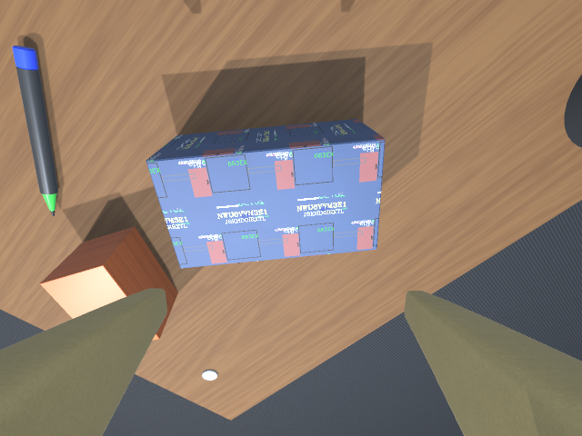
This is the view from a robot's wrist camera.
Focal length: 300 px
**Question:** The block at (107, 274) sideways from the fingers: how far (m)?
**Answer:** left: 0.138

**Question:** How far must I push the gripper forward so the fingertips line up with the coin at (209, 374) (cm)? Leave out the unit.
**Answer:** 21.8

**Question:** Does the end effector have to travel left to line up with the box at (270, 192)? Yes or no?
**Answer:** yes

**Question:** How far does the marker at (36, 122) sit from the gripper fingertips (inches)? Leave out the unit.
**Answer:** 9.3

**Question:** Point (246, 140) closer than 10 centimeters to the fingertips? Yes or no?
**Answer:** no

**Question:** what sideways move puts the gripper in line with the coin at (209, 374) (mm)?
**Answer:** left: 101

